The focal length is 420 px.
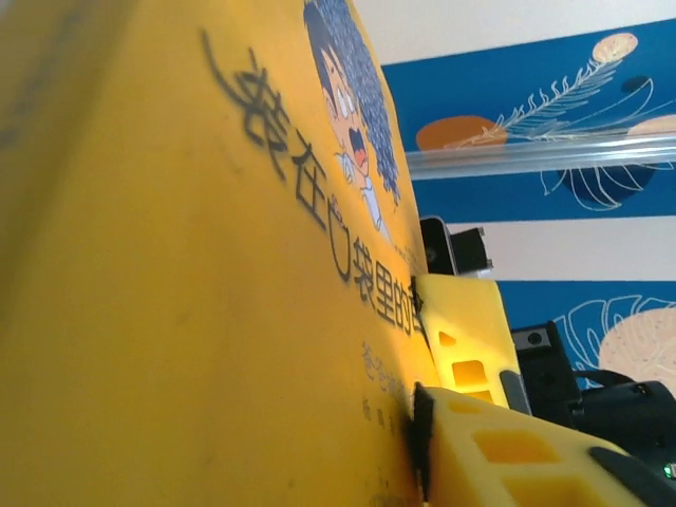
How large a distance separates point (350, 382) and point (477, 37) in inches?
22.47

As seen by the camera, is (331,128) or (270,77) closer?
(270,77)

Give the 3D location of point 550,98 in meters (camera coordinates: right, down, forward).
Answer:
(0.321, -0.233, 0.622)

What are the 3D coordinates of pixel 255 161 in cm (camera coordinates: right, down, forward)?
(-1.2, -1.3, 6.0)

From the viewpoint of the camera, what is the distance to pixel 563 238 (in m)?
0.722

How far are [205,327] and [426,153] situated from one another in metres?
0.806

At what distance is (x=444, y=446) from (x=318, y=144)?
0.060 metres

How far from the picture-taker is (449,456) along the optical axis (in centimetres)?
6.4

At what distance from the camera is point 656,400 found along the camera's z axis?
0.206m

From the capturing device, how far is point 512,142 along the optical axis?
74.2 centimetres

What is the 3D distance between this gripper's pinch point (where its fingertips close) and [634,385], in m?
0.204

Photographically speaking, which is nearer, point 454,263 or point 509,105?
point 454,263

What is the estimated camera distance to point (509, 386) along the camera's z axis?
0.124m

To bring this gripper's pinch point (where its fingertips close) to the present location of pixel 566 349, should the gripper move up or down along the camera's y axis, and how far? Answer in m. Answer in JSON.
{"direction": "down", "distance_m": 0.122}

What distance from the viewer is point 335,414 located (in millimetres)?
62

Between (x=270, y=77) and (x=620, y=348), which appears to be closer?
(x=270, y=77)

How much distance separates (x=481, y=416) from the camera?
74 millimetres

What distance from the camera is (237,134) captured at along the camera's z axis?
5.8 centimetres

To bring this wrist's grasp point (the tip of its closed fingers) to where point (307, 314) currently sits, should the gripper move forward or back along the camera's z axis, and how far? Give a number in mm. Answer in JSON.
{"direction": "back", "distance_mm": 30}

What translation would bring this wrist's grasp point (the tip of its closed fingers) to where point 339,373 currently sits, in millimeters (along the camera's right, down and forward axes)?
(-1, -15, -26)

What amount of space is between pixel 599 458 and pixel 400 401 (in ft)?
0.128

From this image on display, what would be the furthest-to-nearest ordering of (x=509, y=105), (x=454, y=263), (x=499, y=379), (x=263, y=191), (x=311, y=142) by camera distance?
(x=509, y=105) → (x=454, y=263) → (x=499, y=379) → (x=311, y=142) → (x=263, y=191)

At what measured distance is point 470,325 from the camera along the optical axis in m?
0.128

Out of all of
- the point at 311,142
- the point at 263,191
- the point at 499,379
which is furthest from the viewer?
the point at 499,379

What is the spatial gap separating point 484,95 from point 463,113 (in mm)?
51

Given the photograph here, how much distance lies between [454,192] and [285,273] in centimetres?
78.7

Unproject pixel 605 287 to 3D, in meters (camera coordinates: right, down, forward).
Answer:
(0.442, 0.058, 0.681)
